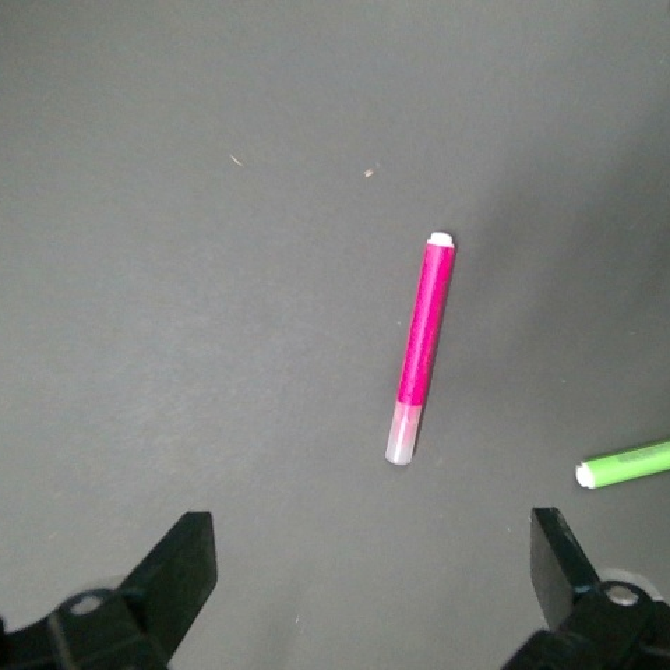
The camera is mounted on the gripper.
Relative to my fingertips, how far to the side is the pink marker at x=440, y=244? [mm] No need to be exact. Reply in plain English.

Best guess: 28 mm right.

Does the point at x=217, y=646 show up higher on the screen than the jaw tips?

No.

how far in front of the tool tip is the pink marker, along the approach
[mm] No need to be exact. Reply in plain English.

149 mm more.

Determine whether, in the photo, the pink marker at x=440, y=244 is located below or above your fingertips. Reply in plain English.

The pink marker at x=440, y=244 appears above the fingertips in the photo.

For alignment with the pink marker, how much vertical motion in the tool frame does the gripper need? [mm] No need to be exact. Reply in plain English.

That's 103 mm up, gripper frame.

